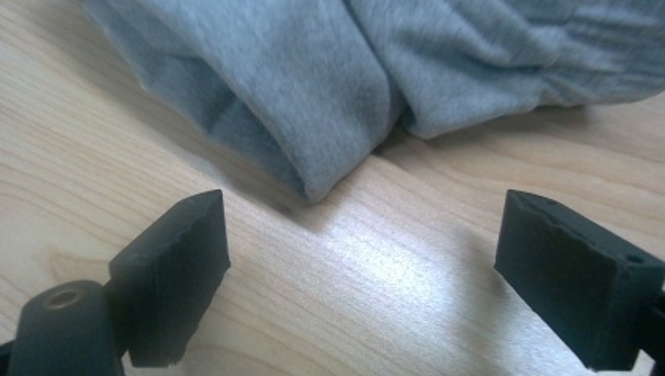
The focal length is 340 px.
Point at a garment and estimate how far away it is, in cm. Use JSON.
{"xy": [330, 71], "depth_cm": 10.0}
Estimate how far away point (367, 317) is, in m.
0.101
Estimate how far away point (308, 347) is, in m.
0.098
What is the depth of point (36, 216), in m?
0.117
